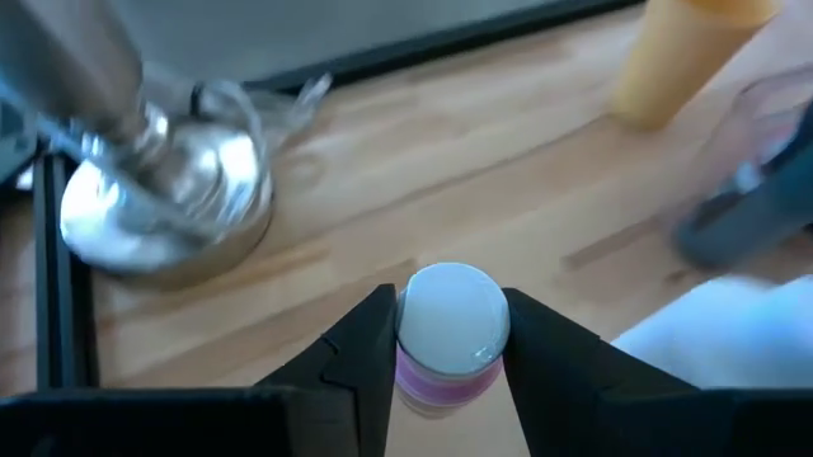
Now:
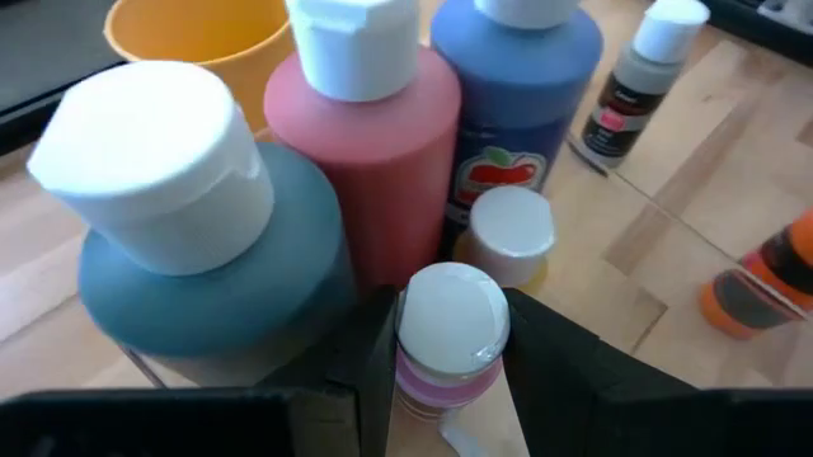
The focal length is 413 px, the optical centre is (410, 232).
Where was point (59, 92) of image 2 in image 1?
[496, 21]
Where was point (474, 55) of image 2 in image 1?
out of view
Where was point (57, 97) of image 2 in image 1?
[497, 24]
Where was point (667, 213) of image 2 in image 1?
out of view
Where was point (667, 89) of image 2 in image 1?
out of view
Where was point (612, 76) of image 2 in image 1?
out of view
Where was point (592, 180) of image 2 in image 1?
out of view
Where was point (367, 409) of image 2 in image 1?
on the gripper
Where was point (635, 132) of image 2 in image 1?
out of view
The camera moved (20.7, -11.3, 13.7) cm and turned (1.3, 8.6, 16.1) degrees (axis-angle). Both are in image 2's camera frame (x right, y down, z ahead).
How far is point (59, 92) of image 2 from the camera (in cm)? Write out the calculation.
Match in image 1: (496, 21)
Lens distortion: small
Corrected for the turn = (496, 21) rotated by (-1.3, -8.6, -16.1) degrees = (374, 28)
Parallax in x = 374 - 59 = 315 px
Pixels from centre = 374 - 410 = -36 px
Depth = (focal length * move right - pixels from centre * move ahead) / parallax = (413 * 20.7 - (-36) * 13.7) / 315 = (8549.1 - (-493.2)) / 315 = 9042.3 / 315 = 28.7 cm
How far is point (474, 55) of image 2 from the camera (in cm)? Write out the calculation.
Match in image 1: out of view, so can't triangulate
Estimated depth ~ 10.8 cm
